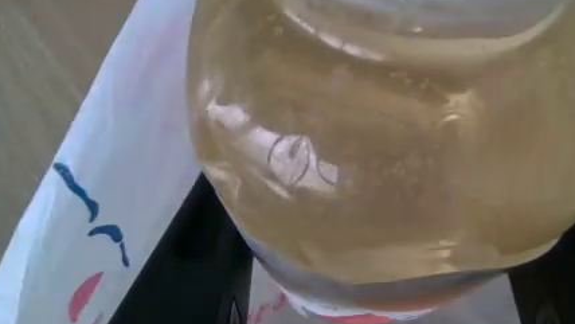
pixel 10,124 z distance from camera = 32.5 centimeters.
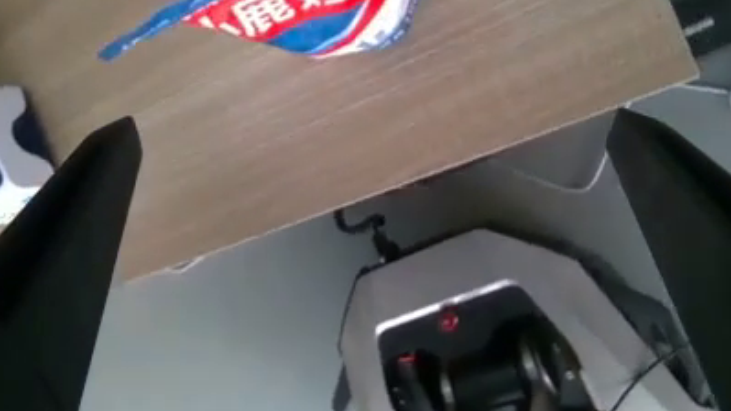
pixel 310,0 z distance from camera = 30.5 centimeters.
